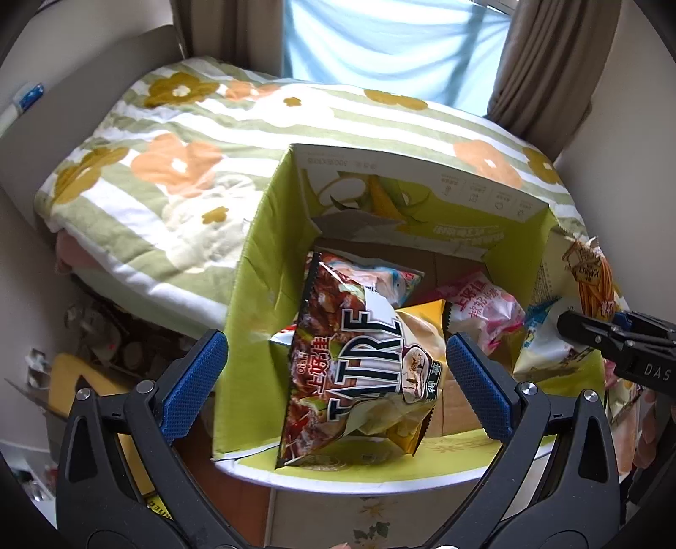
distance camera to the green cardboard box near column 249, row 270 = 142 millimetres.
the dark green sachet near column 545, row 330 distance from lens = Not visible.
